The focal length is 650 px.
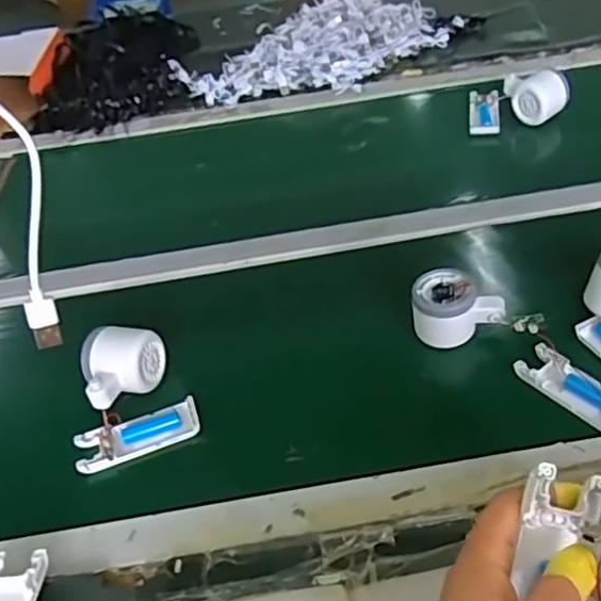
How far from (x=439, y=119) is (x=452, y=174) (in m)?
0.086

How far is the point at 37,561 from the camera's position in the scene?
477 millimetres

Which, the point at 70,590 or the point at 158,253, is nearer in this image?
the point at 70,590

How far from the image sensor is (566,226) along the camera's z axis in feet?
3.455

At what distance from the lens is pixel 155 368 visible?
620mm

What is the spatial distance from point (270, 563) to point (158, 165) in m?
0.613

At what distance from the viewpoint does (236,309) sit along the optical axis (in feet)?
2.188

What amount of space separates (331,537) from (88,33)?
1036 millimetres

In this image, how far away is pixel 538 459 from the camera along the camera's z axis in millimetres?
488

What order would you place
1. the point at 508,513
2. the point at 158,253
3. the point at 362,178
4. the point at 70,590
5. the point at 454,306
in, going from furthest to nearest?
the point at 362,178
the point at 158,253
the point at 454,306
the point at 70,590
the point at 508,513

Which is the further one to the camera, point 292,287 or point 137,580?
point 292,287

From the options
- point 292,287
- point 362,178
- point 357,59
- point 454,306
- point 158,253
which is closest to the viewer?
point 454,306

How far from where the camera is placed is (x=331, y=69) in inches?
39.53

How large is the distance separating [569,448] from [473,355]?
146mm

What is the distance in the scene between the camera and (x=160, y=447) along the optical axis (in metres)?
0.574

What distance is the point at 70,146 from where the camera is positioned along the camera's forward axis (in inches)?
39.17

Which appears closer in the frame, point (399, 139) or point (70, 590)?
point (70, 590)

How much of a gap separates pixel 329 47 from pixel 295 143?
0.645 feet

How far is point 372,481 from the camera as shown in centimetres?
50.2

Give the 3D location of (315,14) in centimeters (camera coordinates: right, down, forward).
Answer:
(2.9, -43.7, 106.6)

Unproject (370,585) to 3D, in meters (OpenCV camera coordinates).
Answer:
(0.048, 0.199, 0.435)

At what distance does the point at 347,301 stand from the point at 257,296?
0.091 m

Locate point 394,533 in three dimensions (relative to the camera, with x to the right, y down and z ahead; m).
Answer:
(0.070, 0.174, 0.466)
